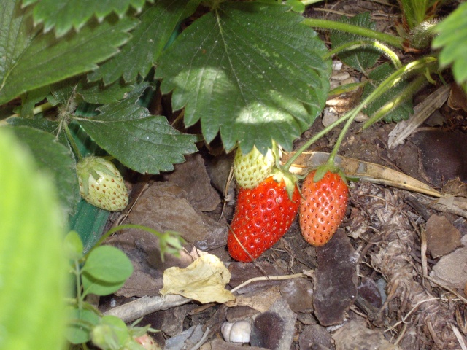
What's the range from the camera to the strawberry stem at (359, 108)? ~29.6 centimeters
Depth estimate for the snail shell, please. ~28.8 centimeters
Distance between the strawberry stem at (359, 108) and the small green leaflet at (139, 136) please ~8.8 centimeters
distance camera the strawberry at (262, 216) ~29.7 centimeters
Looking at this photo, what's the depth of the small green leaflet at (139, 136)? ~29.1 centimeters
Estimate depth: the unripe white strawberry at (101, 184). ~29.8 centimeters
